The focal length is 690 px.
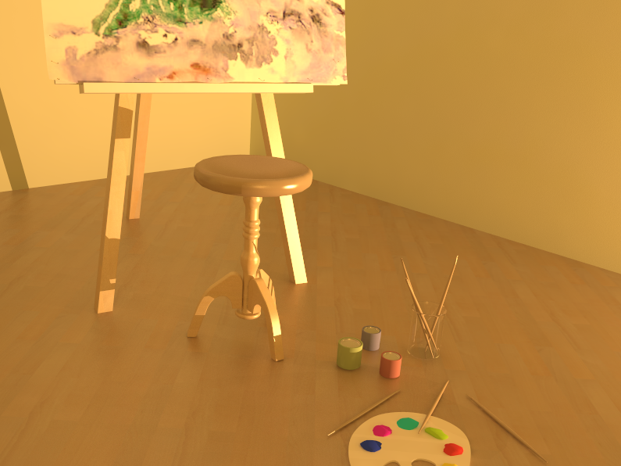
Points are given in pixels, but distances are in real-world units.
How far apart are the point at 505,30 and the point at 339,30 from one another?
1040mm

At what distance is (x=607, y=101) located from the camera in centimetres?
292

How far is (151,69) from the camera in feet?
7.25

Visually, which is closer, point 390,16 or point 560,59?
point 560,59

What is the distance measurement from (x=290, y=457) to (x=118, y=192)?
109cm

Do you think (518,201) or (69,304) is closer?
(69,304)

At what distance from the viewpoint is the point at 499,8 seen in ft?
10.5

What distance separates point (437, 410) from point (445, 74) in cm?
207

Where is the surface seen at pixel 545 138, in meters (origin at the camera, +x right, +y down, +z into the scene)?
(1.05, -0.42, 3.14)

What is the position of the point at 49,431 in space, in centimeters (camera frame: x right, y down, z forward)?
(-63, 48, 165)

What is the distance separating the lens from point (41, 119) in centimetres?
360

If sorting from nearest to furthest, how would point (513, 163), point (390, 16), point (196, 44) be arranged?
point (196, 44)
point (513, 163)
point (390, 16)

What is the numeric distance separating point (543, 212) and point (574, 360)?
1150mm

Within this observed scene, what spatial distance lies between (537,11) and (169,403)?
234cm

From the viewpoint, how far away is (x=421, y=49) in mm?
3537

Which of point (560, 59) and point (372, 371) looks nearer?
point (372, 371)

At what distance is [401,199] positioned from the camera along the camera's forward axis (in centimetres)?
379

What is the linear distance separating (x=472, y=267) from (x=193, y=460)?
5.63 feet

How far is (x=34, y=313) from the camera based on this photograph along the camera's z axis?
2241mm

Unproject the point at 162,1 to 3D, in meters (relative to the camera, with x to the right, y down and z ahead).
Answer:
(-0.47, -0.73, 2.21)

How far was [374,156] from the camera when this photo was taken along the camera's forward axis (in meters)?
3.88

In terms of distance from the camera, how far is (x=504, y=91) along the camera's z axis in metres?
3.25

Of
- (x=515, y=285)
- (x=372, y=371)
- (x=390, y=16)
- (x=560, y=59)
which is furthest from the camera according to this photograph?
(x=390, y=16)
